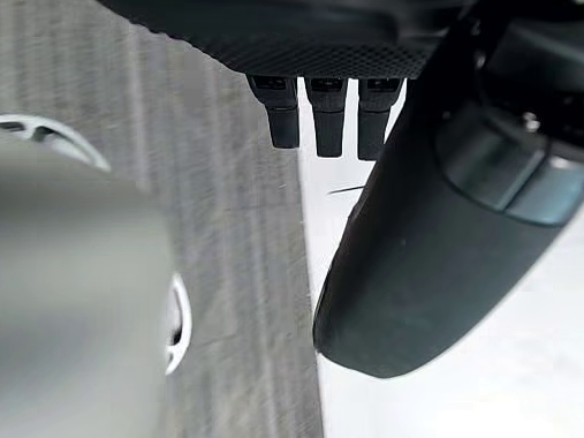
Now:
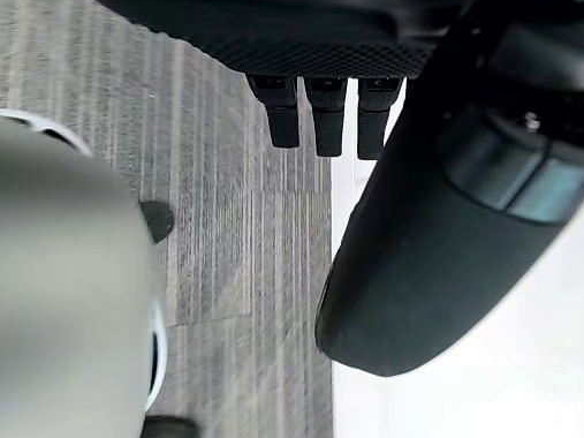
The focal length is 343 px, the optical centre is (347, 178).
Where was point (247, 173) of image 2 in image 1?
[218, 194]
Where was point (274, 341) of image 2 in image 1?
[260, 357]
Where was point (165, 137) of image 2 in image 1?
[130, 166]
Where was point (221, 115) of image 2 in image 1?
[187, 138]
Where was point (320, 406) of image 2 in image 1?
[311, 412]
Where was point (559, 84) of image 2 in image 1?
on the gripper
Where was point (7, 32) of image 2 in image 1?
out of view
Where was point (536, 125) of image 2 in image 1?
on the gripper
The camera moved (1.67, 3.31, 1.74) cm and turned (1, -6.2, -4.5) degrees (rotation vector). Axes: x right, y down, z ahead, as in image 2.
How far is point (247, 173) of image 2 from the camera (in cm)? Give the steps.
Match in image 1: (218, 194)
Lens distortion: small
Without the rotation = (218, 194) rotated by (-1, 6.2, 4.5) degrees = (258, 191)
Shift in y = 191 - 173 = 18 px
Pixels from centre = 191 - 178 = 13 px
Depth = (focal length * move down - pixels from centre * move ahead) / shift = (343 * 3.31 - 13 * 1.74) / 18 = (1135.33 - 22.62) / 18 = 1112.71 / 18 = 61.8 cm
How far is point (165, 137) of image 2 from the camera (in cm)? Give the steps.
Match in image 1: (130, 166)
Lens distortion: small
Without the rotation = (130, 166) rotated by (-1, 6.2, 4.5) degrees = (180, 158)
Shift in y = 158 - 137 = 21 px
Pixels from centre = 158 - 178 = -20 px
Depth = (focal length * move down - pixels from centre * move ahead) / shift = (343 * 3.31 - (-20) * 1.74) / 21 = (1135.33 - (-34.8)) / 21 = 1170.13 / 21 = 55.7 cm
